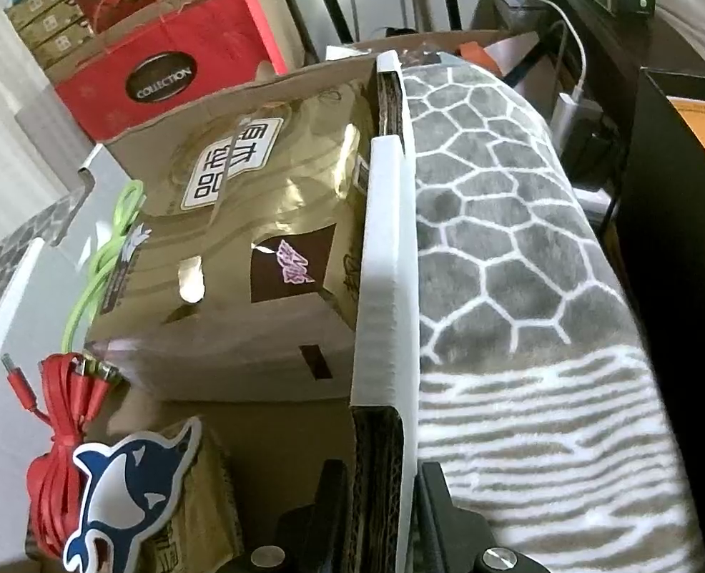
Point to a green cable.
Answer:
(103,271)

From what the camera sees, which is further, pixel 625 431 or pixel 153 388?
pixel 153 388

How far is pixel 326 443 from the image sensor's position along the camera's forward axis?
0.466 ft

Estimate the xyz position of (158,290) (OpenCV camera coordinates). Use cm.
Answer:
(-6.1, -0.1, 12.8)

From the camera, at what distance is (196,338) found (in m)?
0.126

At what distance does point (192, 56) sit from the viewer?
1.790 feet

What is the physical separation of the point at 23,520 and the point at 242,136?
19.2cm

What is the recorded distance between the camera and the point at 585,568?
9.7 centimetres

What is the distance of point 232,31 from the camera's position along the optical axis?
0.527 m

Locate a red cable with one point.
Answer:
(59, 448)

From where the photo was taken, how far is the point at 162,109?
23.89 inches

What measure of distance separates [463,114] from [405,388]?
0.206 meters

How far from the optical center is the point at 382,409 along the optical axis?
8.3cm

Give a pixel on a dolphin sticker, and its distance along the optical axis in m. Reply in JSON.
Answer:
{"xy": [124, 500], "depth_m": 0.118}

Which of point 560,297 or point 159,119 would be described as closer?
point 560,297

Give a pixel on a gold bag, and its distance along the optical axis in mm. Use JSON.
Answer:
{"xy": [259, 219], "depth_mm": 126}

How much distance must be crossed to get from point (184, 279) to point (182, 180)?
0.059 metres

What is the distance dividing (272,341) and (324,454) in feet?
0.147

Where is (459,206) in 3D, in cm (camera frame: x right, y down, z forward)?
(4.9, -3.8, 20.0)

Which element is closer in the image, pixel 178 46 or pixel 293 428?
pixel 293 428

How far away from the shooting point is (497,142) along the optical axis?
22.4cm
